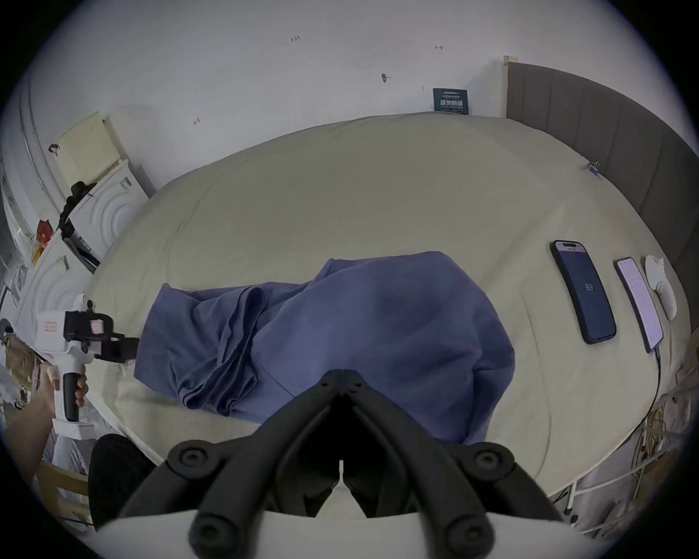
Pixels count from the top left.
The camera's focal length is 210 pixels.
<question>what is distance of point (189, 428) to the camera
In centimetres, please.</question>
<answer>Looks like 15.6 cm.</answer>
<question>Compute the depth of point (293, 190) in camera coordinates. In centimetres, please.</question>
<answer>40.4 cm or so.</answer>
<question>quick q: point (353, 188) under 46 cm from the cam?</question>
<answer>yes</answer>
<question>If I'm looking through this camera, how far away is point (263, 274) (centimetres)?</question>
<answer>About 27.2 cm from the camera.</answer>
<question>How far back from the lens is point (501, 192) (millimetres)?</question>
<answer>Somewhere near 286 mm.</answer>
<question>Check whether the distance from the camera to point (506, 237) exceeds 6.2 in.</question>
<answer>yes</answer>
